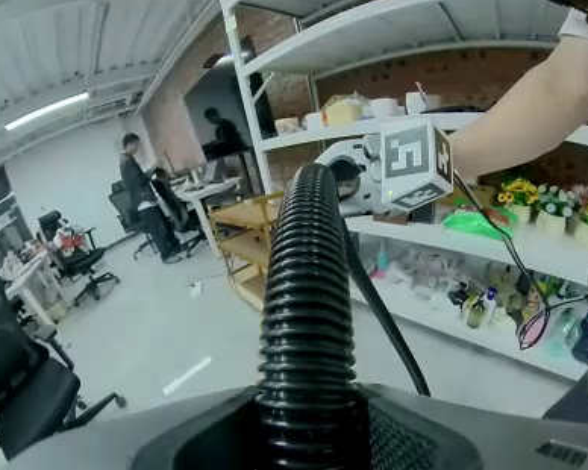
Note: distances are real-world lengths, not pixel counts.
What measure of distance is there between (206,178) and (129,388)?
7.534ft

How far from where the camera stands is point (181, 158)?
3643 millimetres

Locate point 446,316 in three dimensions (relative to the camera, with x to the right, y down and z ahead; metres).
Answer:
(0.711, 0.358, 0.899)

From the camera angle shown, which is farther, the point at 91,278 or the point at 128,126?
the point at 128,126

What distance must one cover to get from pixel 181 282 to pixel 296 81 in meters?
2.071

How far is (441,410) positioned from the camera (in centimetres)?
6.0

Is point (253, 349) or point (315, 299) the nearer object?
point (315, 299)

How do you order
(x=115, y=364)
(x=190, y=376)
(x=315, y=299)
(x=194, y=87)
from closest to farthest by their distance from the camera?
(x=315, y=299) → (x=190, y=376) → (x=115, y=364) → (x=194, y=87)

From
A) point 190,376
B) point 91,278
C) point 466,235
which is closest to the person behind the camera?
point 466,235

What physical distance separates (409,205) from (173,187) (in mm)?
3592

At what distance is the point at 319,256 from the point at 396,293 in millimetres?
1198

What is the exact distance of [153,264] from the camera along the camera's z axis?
2777 mm

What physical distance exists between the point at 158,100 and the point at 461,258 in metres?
4.873

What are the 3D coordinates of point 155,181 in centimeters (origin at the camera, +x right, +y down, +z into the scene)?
(-155.3, -64.5, 240.5)

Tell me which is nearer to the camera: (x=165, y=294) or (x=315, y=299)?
(x=315, y=299)

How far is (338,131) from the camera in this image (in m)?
0.914

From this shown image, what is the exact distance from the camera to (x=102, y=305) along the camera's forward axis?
207.9 centimetres

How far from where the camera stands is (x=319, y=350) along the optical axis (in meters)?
0.086

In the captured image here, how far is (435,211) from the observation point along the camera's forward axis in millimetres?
954

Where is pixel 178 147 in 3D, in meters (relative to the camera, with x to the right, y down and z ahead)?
(-1.906, -1.489, 3.588)

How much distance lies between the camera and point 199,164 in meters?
3.227

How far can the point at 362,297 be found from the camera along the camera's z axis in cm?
118.5

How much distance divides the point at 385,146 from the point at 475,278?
4.006 feet
